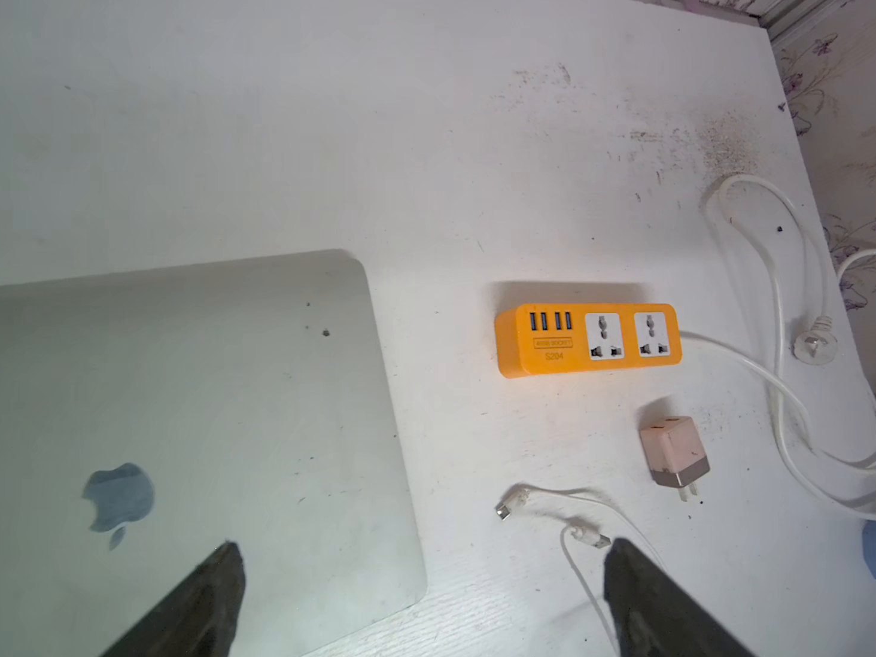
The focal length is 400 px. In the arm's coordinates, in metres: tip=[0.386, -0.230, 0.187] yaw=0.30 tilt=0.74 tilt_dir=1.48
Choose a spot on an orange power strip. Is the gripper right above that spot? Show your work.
Orange power strip: pixel (551, 337)
Where the gripper would land: (340, 478)
Gap right in the picture ≈ 0.147 m
Gap up in the picture ≈ 0.089 m
Picture right, in the arm's axes = (cos(yaw), sin(yaw)) = (cos(0.30), sin(0.30)) = (0.955, 0.296)
Picture up, in the arm's axes = (-sin(yaw), cos(yaw)) = (-0.296, 0.955)
Move = gap right * picture right + gap up * picture up = 0.147 * (0.955, 0.296) + 0.089 * (-0.296, 0.955) = (0.114, 0.129) m
Goal = tip + move = (0.386, -0.230) + (0.114, 0.129) = (0.500, -0.101) m
Length of the move = sqrt(0.114^2 + 0.129^2) = 0.172 m
Lined up (within 0.02 m)? 0.172 >= 0.02, so no
